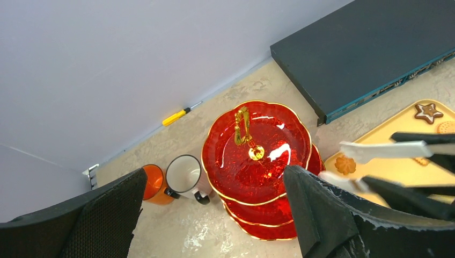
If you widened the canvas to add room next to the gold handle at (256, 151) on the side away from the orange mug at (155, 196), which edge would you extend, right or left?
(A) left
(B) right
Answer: (B) right
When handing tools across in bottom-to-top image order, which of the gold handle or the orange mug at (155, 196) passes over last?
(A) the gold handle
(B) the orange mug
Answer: (A) the gold handle
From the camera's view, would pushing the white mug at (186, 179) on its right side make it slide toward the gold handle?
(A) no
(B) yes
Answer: (A) no
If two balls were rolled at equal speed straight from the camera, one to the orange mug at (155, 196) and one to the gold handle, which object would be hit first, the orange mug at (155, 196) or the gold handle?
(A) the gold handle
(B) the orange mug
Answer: (A) the gold handle
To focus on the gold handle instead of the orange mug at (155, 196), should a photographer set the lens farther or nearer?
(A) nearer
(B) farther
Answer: (A) nearer
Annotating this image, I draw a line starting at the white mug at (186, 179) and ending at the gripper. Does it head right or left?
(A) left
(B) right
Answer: (B) right
